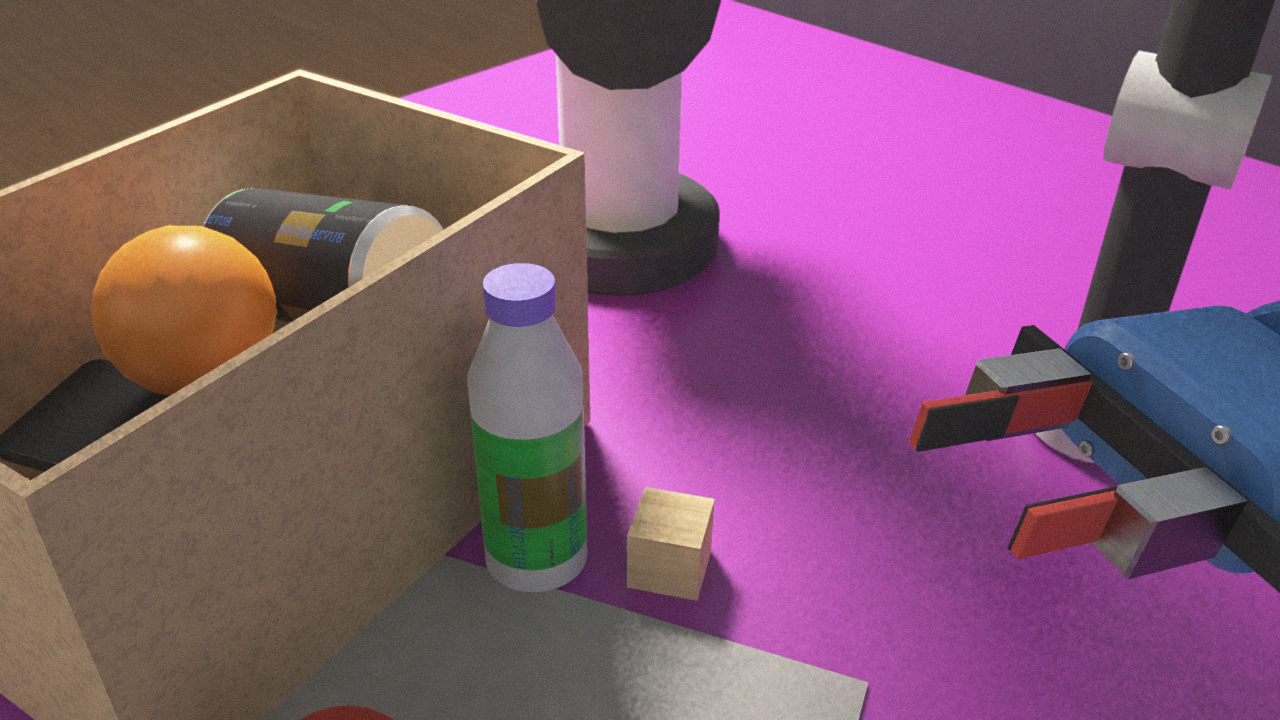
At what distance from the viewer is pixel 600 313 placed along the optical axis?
2.443 ft

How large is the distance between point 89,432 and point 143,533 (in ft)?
0.46

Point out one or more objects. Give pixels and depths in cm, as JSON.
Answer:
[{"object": "bottle", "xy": [528, 434], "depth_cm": 48.1}]

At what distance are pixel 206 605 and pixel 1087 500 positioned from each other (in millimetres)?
323

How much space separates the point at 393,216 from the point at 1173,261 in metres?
0.39

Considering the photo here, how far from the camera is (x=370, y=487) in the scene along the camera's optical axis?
1.602 feet

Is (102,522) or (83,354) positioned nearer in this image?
(102,522)

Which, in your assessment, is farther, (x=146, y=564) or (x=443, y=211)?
(x=443, y=211)

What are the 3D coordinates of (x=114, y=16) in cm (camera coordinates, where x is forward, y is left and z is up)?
(385.9, 183.3, 119.8)

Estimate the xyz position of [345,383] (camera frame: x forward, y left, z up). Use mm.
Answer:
(452, 120, -10)

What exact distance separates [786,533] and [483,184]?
244 millimetres

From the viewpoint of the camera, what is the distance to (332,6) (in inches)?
156.17

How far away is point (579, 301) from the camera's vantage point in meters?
0.59

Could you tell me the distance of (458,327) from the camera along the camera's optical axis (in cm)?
50.5

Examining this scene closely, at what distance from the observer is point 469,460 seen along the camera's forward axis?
0.55 meters

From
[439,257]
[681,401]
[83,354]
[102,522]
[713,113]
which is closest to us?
[102,522]

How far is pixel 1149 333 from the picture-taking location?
312mm

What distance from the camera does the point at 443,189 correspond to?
609 millimetres
